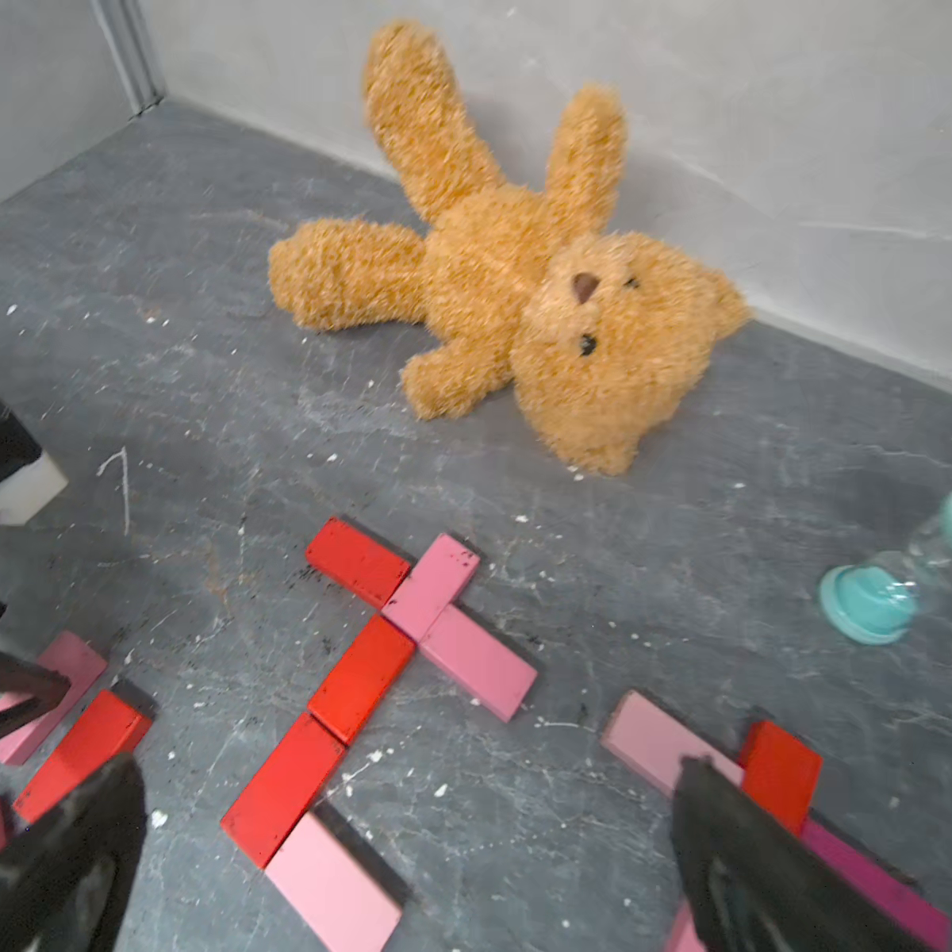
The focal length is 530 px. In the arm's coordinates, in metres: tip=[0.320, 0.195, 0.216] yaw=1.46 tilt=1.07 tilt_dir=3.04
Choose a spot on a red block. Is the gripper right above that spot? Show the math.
Red block: at (271, 804)
Spot straight below the gripper: (419, 840)
Offset right in the image ≈ -0.073 m
Offset up in the image ≈ 0.012 m
Image right, in the arm's axes = (cos(yaw), sin(yaw)) = (cos(1.46), sin(1.46)) = (0.111, 0.994)
Image up, in the arm's axes = (-sin(yaw), cos(yaw)) = (-0.994, 0.111)
Move = offset right * image right + offset up * image up = -0.073 * (0.111, 0.994) + 0.012 * (-0.994, 0.111) = (-0.020, -0.071) m
Target = tip + move = (0.320, 0.195) + (-0.020, -0.071) = (0.300, 0.124) m
Distance to move = sqrt((-0.020)^2 + (-0.071)^2) = 0.074 m
Lined up (within 0.02 m)? 0.074 >= 0.02, so no
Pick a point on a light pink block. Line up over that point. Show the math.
Light pink block: at (488, 669)
Spot straight below the gripper: (419, 840)
Offset right in the image ≈ 0.036 m
Offset up in the image ≈ 0.072 m
Image right, in the arm's axes = (cos(yaw), sin(yaw)) = (cos(1.46), sin(1.46)) = (0.111, 0.994)
Image up, in the arm's axes = (-sin(yaw), cos(yaw)) = (-0.994, 0.111)
Move = offset right * image right + offset up * image up = 0.036 * (0.111, 0.994) + 0.072 * (-0.994, 0.111) = (-0.068, 0.044) m
Target = tip + move = (0.320, 0.195) + (-0.068, 0.044) = (0.252, 0.239) m
Distance to move = sqrt((-0.068)^2 + 0.044^2) = 0.081 m
Lined up before moving (within 0.02 m)? 0.081 >= 0.02, so no
